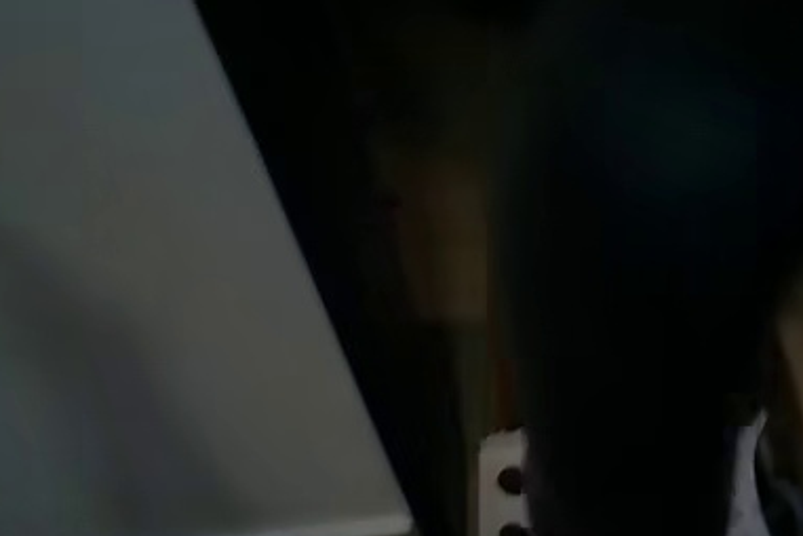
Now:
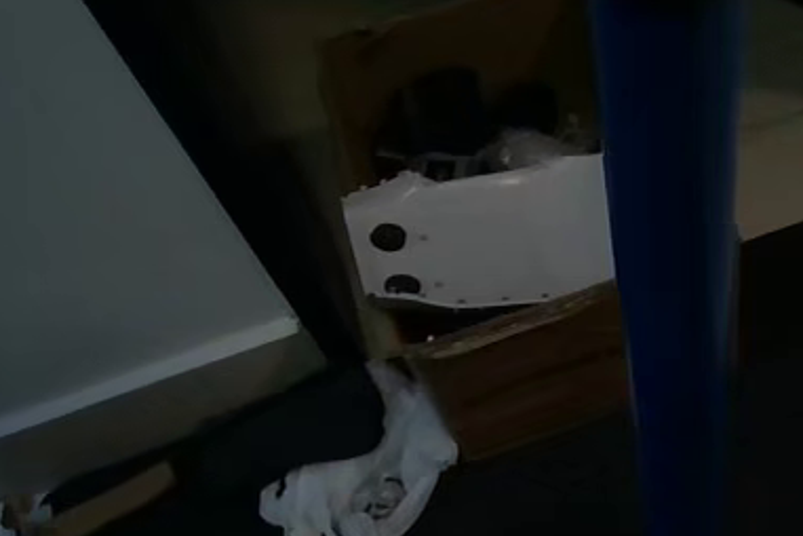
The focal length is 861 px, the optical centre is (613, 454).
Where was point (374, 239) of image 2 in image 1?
[500, 480]
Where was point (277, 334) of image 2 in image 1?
[390, 530]
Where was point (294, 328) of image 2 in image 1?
[407, 527]
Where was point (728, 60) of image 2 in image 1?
moved
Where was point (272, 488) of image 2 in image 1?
out of view
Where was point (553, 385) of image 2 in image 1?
out of view
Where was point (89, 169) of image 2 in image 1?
[270, 383]
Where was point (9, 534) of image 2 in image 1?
out of view
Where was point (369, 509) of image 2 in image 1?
out of view
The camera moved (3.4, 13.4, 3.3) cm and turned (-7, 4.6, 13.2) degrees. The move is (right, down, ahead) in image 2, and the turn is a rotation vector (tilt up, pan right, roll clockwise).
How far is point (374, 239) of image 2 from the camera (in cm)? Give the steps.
Same point in image 1: (500, 480)
Lens distortion: small
Corrected for the turn = (500, 480) rotated by (7, -4.6, -13.2) degrees = (426, 409)
Parallax in y = 409 - 239 = 170 px
Pixels from centre = 409 - 454 = -45 px
Depth = (focal length · move down - pixels from centre · move ahead) / parallax = (861 · 13.4 - (-45) · 3.3) / 170 = (11537.4 - (-148.5)) / 170 = 11685.9 / 170 = 68.7 cm
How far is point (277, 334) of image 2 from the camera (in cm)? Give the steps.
Same point in image 1: (390, 530)
Lens distortion: small
Corrected for the turn = (390, 530) rotated by (7, -4.6, -13.2) degrees = (329, 484)
Parallax in y = 484 - 334 = 150 px
Pixels from centre = 484 - 454 = 30 px
Depth = (focal length · move down - pixels from centre · move ahead) / parallax = (861 · 13.4 - 30 · 3.3) / 150 = (11537.4 - 99) / 150 = 11438.4 / 150 = 76.3 cm
